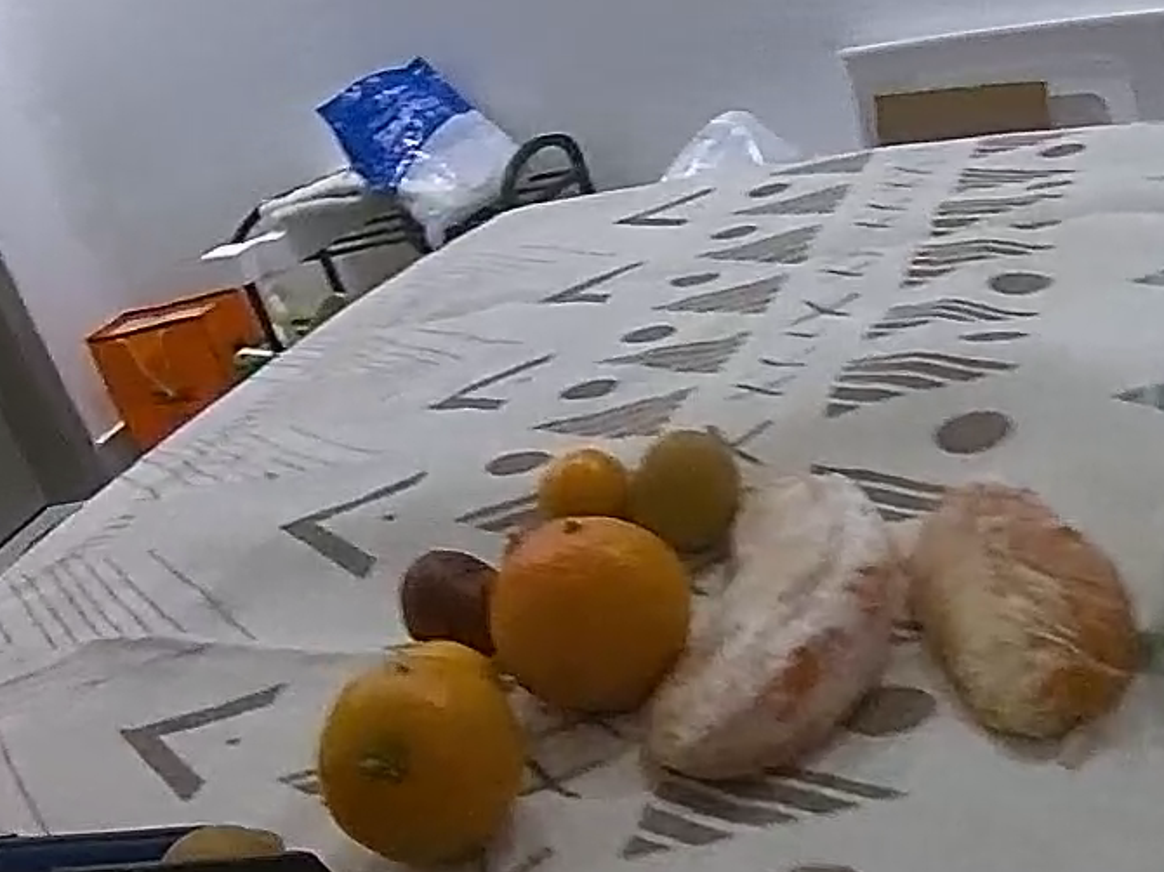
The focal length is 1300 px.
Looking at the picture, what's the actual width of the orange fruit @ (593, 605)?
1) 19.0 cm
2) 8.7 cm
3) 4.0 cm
3

